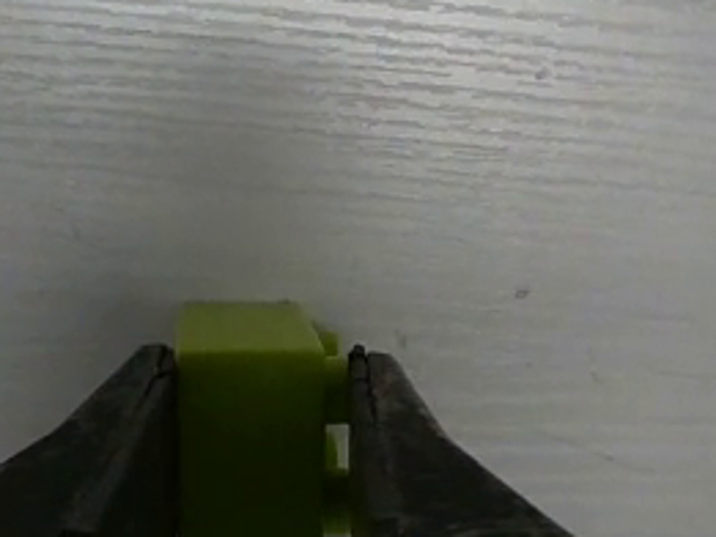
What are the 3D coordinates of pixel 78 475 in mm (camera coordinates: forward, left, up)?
(95, 25, -19)

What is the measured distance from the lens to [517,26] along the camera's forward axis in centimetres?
16.6

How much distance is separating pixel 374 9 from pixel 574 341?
0.201ft

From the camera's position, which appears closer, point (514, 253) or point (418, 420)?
point (418, 420)

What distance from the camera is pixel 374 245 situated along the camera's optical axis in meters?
0.169

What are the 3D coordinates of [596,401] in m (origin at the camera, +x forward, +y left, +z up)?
(0.177, -0.038, -0.021)

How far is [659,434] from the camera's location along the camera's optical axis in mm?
179

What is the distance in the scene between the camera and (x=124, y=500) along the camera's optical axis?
0.097 metres

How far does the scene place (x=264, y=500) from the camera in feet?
0.452

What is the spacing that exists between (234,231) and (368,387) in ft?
0.163

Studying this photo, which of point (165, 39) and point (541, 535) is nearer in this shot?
point (541, 535)

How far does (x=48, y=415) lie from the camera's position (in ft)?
0.547

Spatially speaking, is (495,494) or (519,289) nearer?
(495,494)

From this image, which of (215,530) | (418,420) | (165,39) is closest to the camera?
(418,420)

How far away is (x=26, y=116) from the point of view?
0.524 ft

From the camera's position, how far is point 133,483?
0.328 ft

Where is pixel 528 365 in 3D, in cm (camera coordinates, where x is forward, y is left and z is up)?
(17.4, -2.7, -1.6)

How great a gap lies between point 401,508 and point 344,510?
54mm

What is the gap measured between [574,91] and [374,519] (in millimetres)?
99

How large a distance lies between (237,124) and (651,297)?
71 mm

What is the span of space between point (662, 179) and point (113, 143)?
0.282 ft

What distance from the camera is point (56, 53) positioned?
15.9 centimetres

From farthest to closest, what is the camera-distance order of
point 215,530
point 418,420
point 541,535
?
point 215,530, point 418,420, point 541,535
